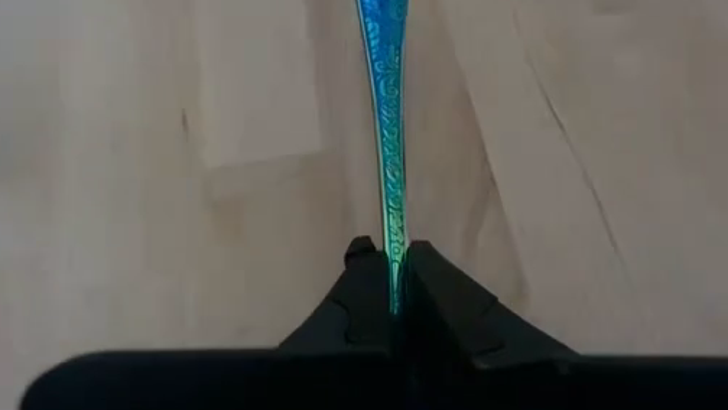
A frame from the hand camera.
Question: Is point 150,189 more than 70 millimetres from where the picture was taken?
A) Yes
B) No
Answer: A) Yes

Question: Is it point 403,290 or point 45,331 that's farther from the camera?
A) point 45,331
B) point 403,290
Answer: A) point 45,331

Question: Between point 696,45 and point 451,159, what's the distance?
A) 151 millimetres
B) 97 millimetres
Answer: B) 97 millimetres

Question: Point 150,189 to point 328,145, how far?
A) 58 millimetres
B) 97 millimetres
Answer: A) 58 millimetres

Question: When you look at this picture and think about how far things are from the camera, which would you say is nearer, point 65,339 or point 696,45?
A) point 65,339
B) point 696,45
Answer: A) point 65,339

Question: Any idea how far point 403,290 is from point 65,339?
A) 70 millimetres
B) 104 millimetres
C) 154 millimetres
Answer: B) 104 millimetres

